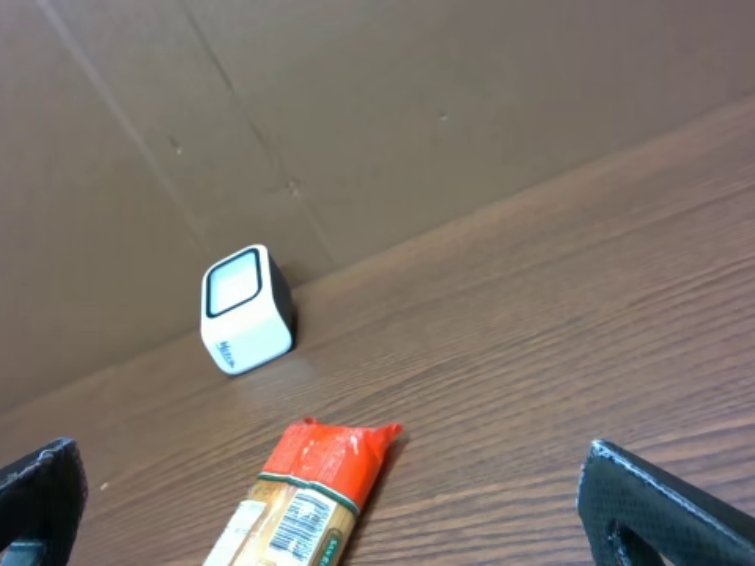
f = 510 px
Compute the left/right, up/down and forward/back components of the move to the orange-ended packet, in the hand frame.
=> Left by 2.3 cm, down by 17.9 cm, forward by 13.7 cm.
